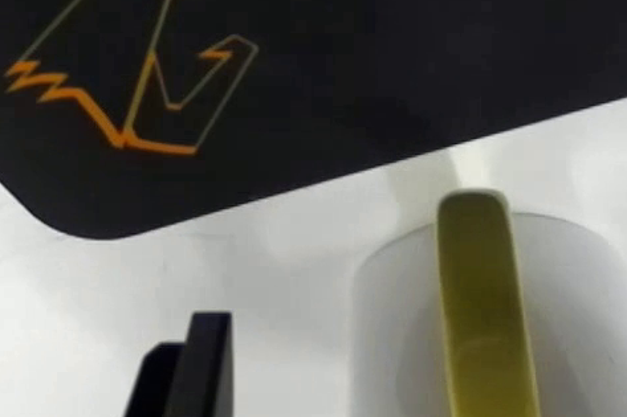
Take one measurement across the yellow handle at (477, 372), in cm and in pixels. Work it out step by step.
True span ~ 1.6 cm
Endpoints: (445, 377), (533, 364)
Span in the image = sqrt((533 - 445)**2 + (377 - 364)**2) = 89 px
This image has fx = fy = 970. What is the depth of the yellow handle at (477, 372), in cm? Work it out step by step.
Distance from the camera = focal length * true span / span in the image = 970 * 1.6 / 89 = 17.4 cm
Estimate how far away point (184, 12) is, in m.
0.19
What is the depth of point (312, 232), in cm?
24.6
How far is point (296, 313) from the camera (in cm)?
27.4
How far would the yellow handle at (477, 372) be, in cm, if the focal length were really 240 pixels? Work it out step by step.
Distance from the camera = focal length * true span / span in the image = 240 * 1.6 / 89 = 4.3 cm
